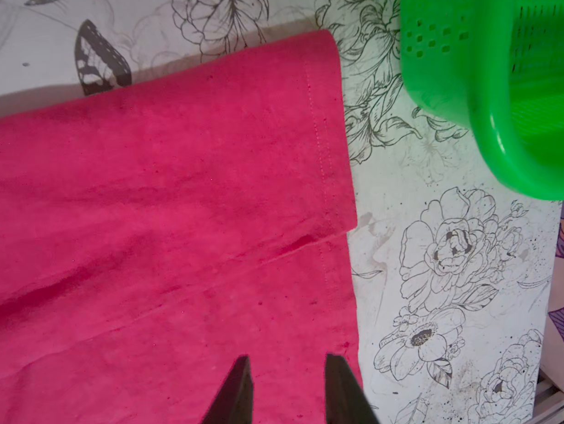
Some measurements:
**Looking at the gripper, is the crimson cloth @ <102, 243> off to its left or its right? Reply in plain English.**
Measured against the claw, the crimson cloth @ <102, 243> lies left.

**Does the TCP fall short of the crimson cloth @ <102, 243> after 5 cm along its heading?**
yep

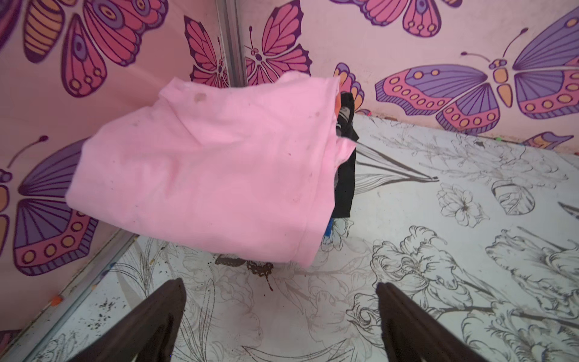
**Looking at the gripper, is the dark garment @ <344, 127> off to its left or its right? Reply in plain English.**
Measured against the claw, the dark garment @ <344, 127> lies right.

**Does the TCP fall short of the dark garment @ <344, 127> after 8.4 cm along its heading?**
yep

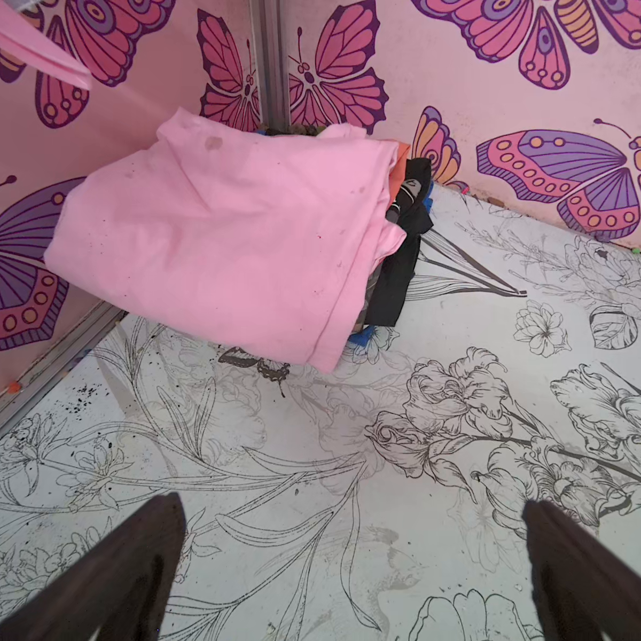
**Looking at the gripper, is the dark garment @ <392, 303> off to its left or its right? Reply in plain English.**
Measured against the claw, the dark garment @ <392, 303> lies right.

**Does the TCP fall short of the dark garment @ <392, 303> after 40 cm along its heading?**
nope

